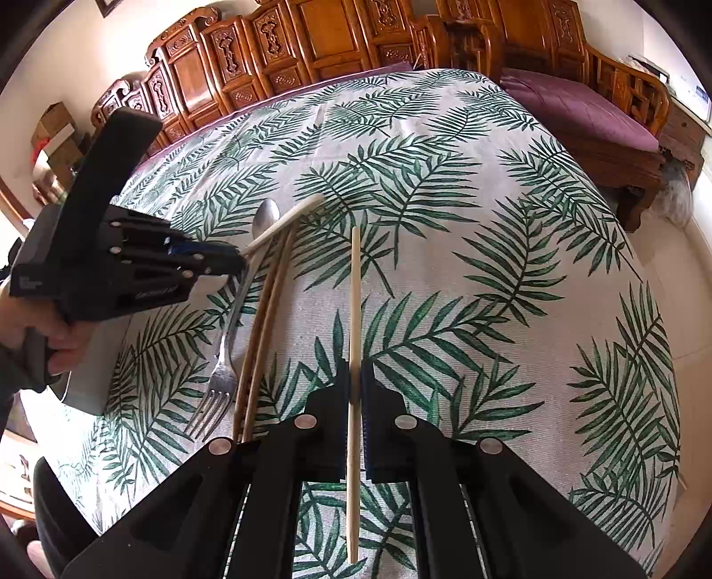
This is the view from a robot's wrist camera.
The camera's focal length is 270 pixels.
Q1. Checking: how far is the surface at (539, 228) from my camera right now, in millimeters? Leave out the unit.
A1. 168

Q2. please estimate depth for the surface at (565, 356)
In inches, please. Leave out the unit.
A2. 4.8

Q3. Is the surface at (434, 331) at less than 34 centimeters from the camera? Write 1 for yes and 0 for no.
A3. 1

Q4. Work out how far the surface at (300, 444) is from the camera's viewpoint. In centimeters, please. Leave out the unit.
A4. 7.1

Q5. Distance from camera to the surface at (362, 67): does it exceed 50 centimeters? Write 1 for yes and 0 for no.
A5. 1

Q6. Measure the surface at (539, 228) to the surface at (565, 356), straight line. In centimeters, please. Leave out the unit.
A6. 10.0

